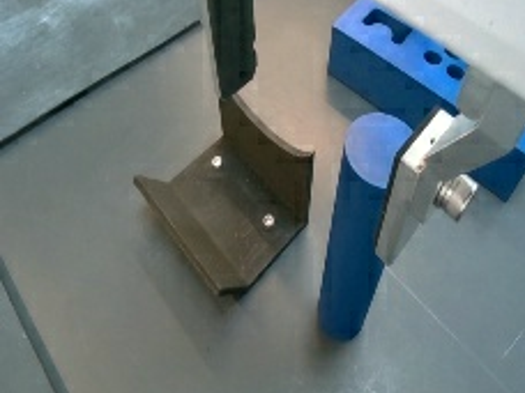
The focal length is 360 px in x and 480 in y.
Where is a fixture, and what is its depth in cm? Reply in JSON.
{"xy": [231, 205], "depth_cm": 34.5}
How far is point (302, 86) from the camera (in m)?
0.43
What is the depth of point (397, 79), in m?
0.38
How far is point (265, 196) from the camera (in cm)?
35.0
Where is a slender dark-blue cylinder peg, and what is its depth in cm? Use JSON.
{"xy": [348, 235], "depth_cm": 20.9}
